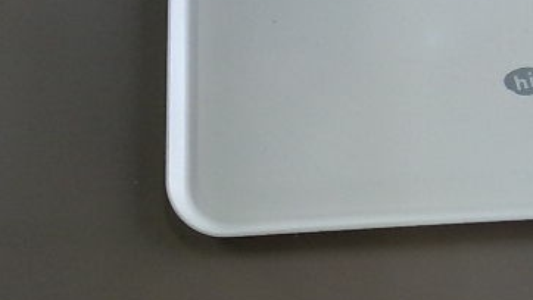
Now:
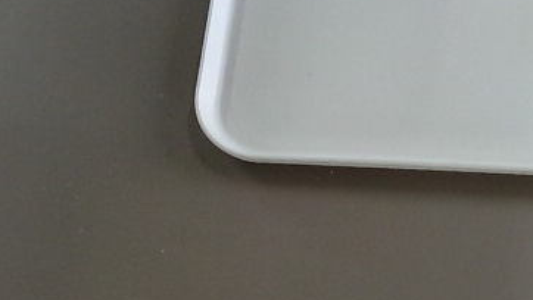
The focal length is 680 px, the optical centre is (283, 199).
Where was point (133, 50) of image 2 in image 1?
[103, 143]
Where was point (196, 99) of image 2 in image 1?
[167, 185]
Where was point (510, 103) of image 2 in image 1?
[443, 158]
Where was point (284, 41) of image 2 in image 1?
[239, 121]
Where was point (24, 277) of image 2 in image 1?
out of view
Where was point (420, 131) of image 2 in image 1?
[369, 192]
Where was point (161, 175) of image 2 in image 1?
[145, 258]
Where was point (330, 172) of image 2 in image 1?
[295, 238]
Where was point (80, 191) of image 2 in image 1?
[74, 281]
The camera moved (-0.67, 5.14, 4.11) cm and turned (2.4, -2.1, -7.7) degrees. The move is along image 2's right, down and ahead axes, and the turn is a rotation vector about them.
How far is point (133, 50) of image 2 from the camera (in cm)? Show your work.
Match in image 1: (103, 143)
Lens distortion: small
Without the rotation = (103, 143) rotated by (-2.4, 2.1, 7.7) degrees = (137, 150)
Parallax in y = 150 - 50 = 100 px
Pixels from centre = 150 - 199 = -49 px
Depth = (focal length * move down - pixels from centre * move ahead) / parallax = (680 * 5.14 - (-49) * 4.11) / 100 = (3495.2 - (-201.39)) / 100 = 3696.59 / 100 = 37.0 cm
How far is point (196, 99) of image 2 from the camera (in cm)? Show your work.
Match in image 1: (167, 185)
Lens distortion: small
Without the rotation = (167, 185) rotated by (-2.4, 2.1, 7.7) degrees = (193, 200)
Parallax in y = 200 - 99 = 101 px
Pixels from centre = 200 - 199 = 1 px
Depth = (focal length * move down - pixels from centre * move ahead) / parallax = (680 * 5.14 - 1 * 4.11) / 101 = (3495.2 - 4.11) / 101 = 3491.09 / 101 = 34.6 cm
